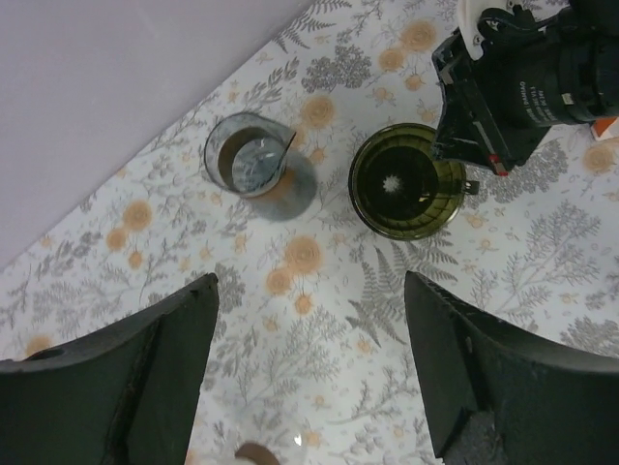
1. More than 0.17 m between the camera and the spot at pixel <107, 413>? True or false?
false
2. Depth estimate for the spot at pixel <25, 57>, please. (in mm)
312 mm
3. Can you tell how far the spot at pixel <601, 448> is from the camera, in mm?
53 mm
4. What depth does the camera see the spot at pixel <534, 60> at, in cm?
21.6 cm
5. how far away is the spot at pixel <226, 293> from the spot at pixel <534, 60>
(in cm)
36.9 cm
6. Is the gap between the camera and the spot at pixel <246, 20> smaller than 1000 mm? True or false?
true
